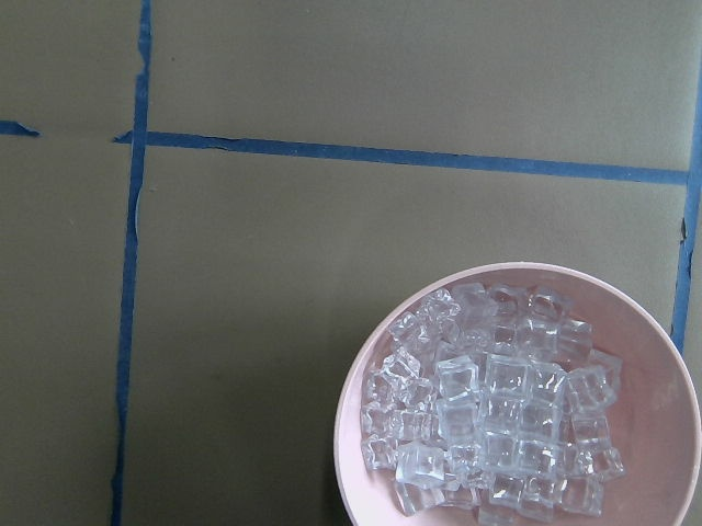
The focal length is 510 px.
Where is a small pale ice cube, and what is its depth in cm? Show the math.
Position in the image: (420, 462)
Endpoints: (397, 465), (443, 465)
Apparent size = 443 - 397 = 46 px
Actual size ≈ 2.9 cm
Distance from the camera = focal length × actual size / apparent size = 510 × 2.9 / 46 = 32.2 cm
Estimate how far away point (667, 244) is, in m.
0.37
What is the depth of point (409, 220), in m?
0.37
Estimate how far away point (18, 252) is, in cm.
37.7
